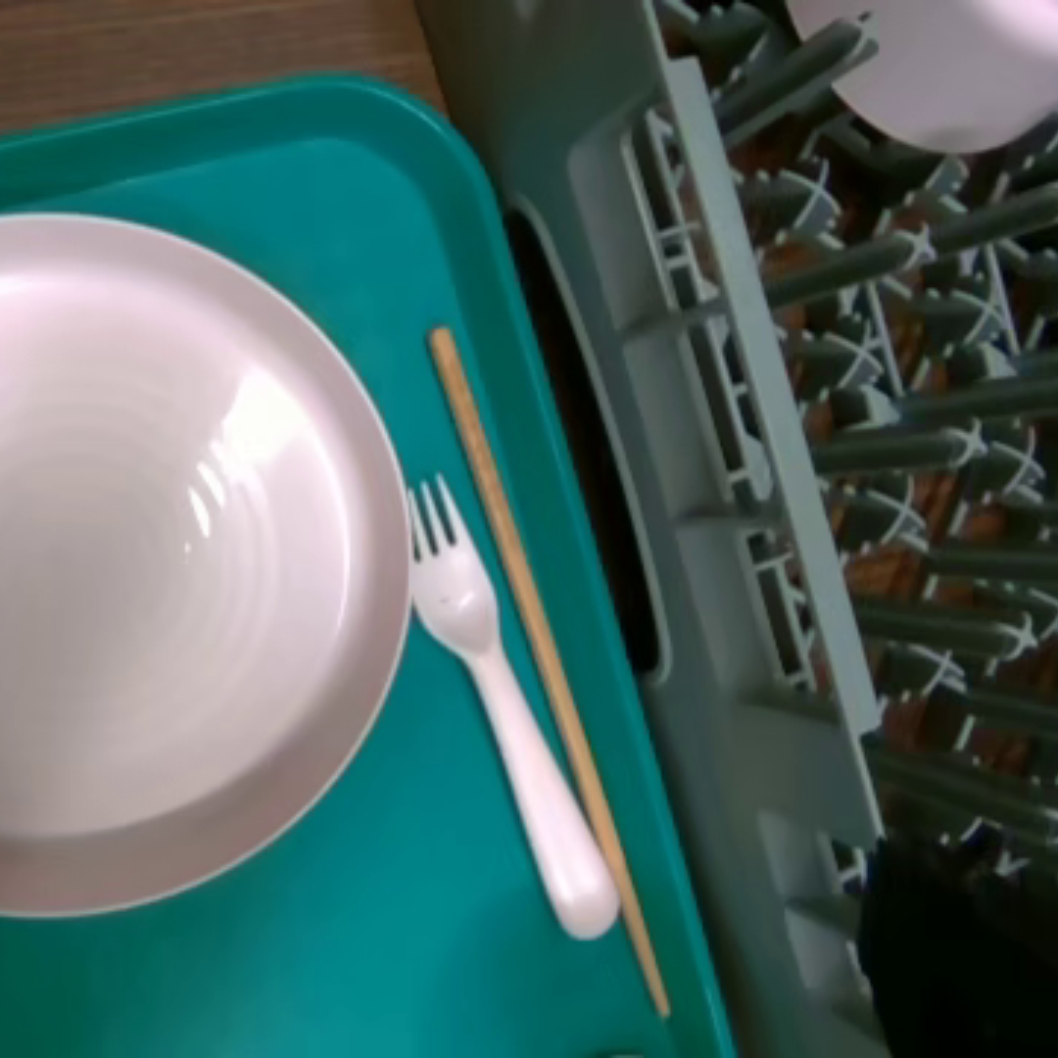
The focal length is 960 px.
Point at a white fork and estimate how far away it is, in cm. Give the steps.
Position in the image: (451, 586)
Opposite edges: (410, 492), (592, 935)
Size in the image = sqrt((592 - 410)^2 + (935 - 492)^2) = 479 px
True size: about 15.5 cm
Depth = focal length * true size / size in the image = 960 * 15.5 / 479 = 31.1 cm
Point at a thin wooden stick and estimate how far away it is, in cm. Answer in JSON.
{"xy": [451, 368], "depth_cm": 29.3}
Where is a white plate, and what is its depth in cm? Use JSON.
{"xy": [39, 542], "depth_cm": 26.5}
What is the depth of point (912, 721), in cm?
33.5
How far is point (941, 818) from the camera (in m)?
0.323
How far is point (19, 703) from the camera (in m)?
0.264
